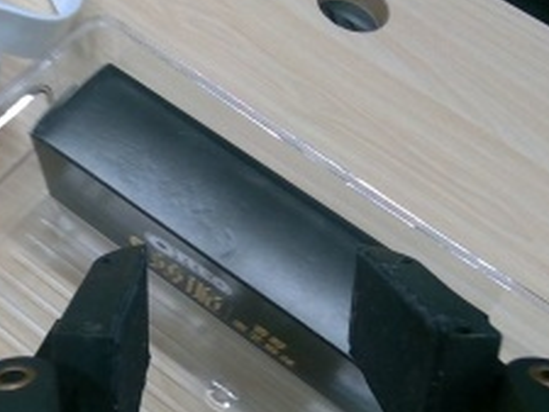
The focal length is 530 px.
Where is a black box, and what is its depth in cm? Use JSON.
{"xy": [252, 247], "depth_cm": 19.6}
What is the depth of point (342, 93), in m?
0.317
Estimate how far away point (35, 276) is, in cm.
24.5
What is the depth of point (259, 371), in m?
0.238
